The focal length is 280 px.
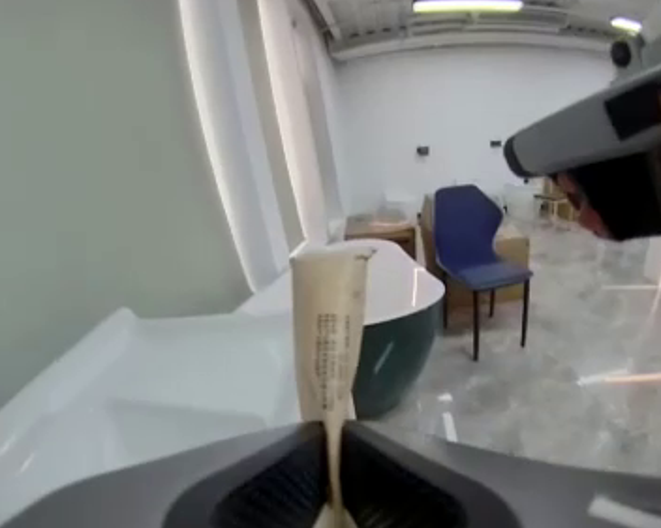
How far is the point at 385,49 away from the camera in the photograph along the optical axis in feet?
10.75

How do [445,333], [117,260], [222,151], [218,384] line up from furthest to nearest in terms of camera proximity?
[445,333]
[222,151]
[117,260]
[218,384]

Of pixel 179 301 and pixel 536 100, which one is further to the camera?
pixel 536 100

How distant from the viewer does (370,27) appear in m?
3.24

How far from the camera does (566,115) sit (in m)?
0.10

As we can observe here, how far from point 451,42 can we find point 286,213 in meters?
3.27

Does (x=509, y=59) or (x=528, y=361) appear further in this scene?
(x=509, y=59)

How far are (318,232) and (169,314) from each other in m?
1.61

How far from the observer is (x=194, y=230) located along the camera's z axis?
104.7 cm

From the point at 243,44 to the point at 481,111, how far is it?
137.99 inches

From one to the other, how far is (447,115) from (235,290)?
3.74 metres

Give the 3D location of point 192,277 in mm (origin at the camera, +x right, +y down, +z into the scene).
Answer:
(-523, 45, 1010)

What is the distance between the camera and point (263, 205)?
4.320ft

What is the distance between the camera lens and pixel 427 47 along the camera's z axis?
3254mm

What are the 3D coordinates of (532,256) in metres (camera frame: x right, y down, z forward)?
(1.866, -0.097, 2.302)

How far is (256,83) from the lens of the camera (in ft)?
5.51

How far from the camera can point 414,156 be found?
3823 millimetres

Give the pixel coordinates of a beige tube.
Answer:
(327, 327)
